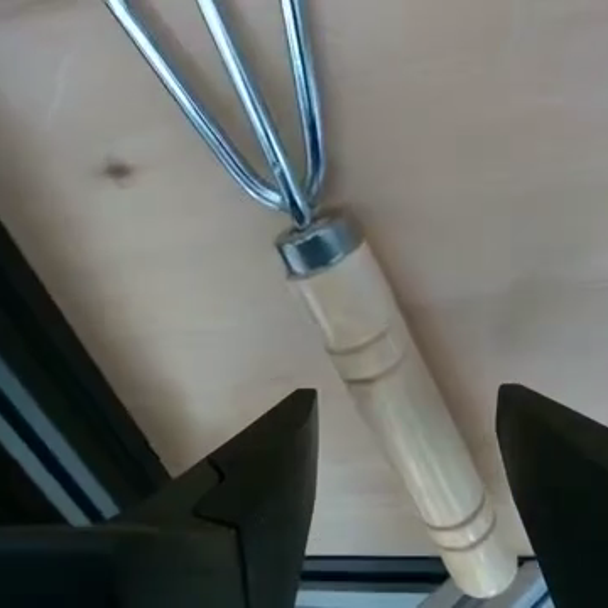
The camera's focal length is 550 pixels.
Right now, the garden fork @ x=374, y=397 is 0.006 meters from the gripper tips.
